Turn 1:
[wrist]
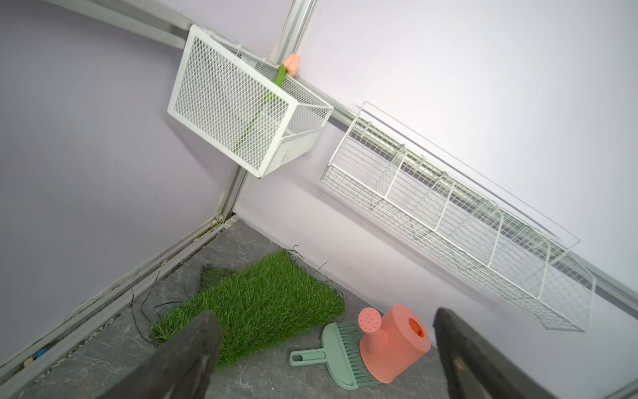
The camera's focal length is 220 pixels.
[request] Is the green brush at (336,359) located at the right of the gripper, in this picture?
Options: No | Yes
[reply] Yes
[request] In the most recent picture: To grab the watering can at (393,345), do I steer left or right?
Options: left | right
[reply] right
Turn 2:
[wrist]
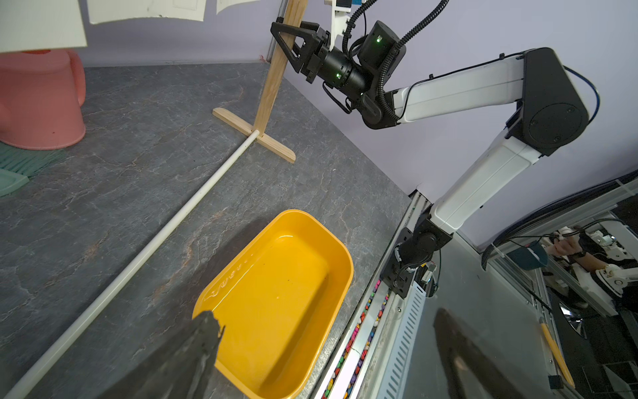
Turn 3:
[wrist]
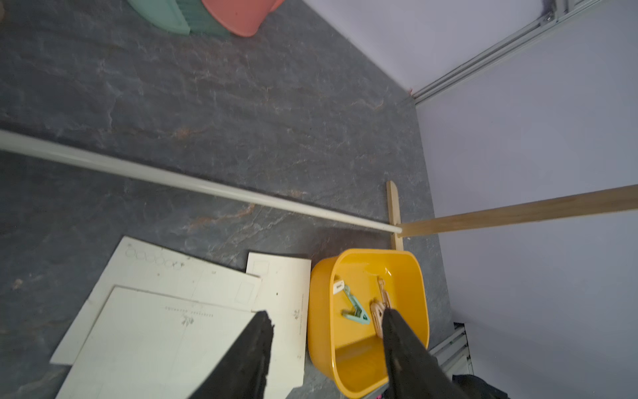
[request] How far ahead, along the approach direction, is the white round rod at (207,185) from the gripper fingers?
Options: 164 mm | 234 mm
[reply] 164 mm
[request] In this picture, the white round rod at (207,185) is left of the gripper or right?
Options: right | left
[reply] left
